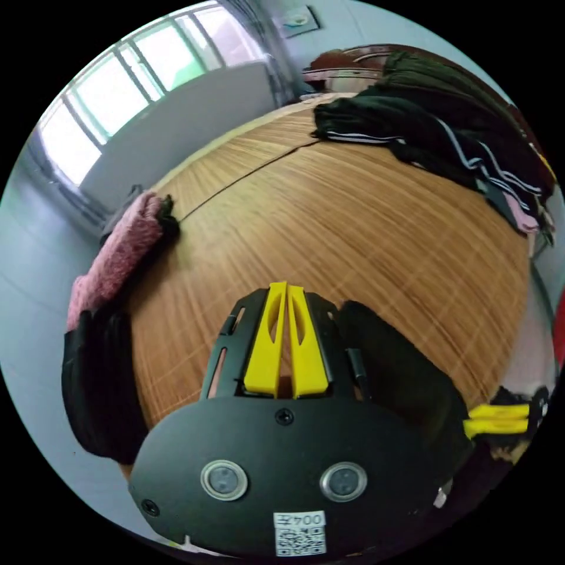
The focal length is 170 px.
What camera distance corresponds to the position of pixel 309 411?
1.84 inches

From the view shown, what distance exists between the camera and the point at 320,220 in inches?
11.26

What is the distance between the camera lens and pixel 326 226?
277mm

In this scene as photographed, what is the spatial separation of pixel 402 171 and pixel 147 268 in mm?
743

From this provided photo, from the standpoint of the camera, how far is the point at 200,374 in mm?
235

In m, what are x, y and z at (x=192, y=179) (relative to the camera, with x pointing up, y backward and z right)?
(0.480, -0.579, -0.405)

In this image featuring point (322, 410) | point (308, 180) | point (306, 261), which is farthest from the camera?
point (308, 180)

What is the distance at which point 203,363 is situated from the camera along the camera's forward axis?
0.241 metres

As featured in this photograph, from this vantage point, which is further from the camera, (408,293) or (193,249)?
(193,249)

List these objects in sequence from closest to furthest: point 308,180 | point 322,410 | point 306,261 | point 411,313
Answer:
1. point 322,410
2. point 411,313
3. point 306,261
4. point 308,180

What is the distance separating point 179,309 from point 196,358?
0.374 ft

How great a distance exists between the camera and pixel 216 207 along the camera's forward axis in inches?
15.86

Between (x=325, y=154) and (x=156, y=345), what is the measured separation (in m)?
0.655

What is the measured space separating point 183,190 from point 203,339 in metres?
0.639

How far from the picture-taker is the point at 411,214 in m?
0.240

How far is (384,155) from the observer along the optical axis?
332 millimetres

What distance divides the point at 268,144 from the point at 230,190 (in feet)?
1.026

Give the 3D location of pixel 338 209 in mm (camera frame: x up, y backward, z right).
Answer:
(149, -286, 103)

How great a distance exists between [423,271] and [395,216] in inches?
4.62

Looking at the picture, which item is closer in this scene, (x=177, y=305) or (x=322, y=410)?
(x=322, y=410)

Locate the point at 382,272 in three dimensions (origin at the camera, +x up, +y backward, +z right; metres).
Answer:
(0.022, -0.219, 0.144)

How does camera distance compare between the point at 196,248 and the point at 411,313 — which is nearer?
the point at 411,313

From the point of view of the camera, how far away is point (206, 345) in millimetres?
253
